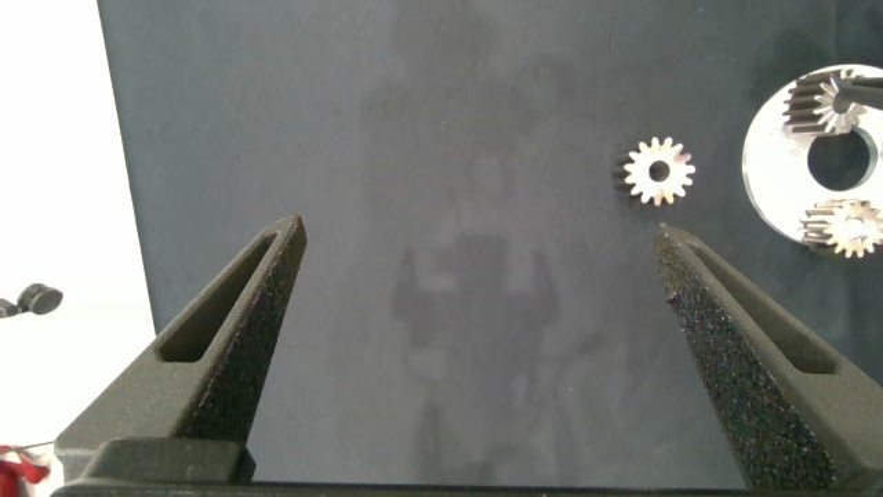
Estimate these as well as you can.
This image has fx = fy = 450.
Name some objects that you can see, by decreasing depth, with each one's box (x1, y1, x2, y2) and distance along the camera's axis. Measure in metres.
1. small metal gear: [622, 137, 695, 207]; 0.348 m
2. small metal gear: [784, 69, 866, 135]; 0.328 m
3. small metal gear: [802, 199, 883, 258]; 0.318 m

